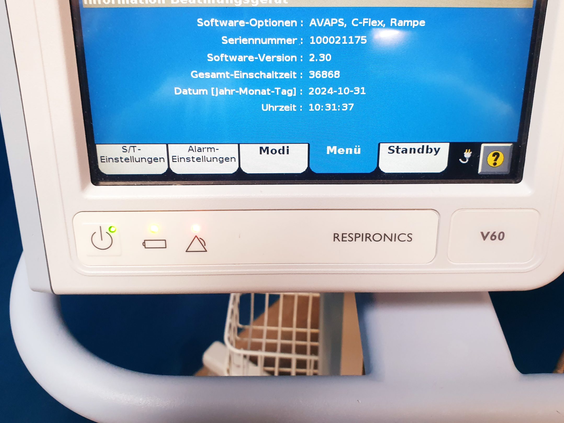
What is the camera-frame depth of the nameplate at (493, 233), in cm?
30.7
